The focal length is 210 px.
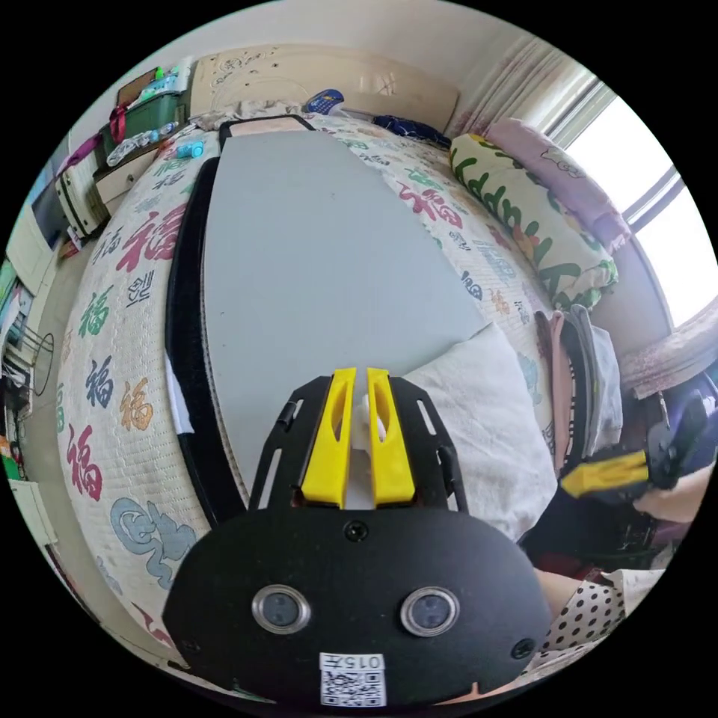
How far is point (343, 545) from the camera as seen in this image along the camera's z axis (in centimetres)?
4.2

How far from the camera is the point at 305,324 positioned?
9.92 inches

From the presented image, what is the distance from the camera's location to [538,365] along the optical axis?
401 millimetres

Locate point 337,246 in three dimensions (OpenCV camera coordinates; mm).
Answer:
(-37, -195, 307)

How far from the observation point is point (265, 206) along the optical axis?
0.301 m

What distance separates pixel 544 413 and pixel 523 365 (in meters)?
0.129

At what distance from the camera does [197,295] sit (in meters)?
0.224

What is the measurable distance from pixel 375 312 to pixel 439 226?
1.141 feet

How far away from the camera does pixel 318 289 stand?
27.3 centimetres

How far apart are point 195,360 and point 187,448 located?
0.334ft

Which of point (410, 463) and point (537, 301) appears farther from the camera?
point (537, 301)

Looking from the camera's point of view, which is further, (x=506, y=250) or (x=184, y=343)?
(x=506, y=250)

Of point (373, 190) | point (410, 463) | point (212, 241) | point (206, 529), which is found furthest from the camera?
point (373, 190)

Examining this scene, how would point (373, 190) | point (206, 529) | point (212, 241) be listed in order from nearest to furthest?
point (206, 529) < point (212, 241) < point (373, 190)

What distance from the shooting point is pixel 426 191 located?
493 mm

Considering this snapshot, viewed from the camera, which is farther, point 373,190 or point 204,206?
point 373,190

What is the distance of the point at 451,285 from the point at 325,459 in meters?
0.389

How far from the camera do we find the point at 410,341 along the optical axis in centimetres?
29.0

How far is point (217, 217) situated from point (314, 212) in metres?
0.182

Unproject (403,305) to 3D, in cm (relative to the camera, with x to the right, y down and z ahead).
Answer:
(6.4, -9.3, 30.6)

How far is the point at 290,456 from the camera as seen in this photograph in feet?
0.233

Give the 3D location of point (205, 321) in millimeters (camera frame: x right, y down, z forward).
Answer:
(-194, -57, 218)

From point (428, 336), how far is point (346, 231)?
0.230 m
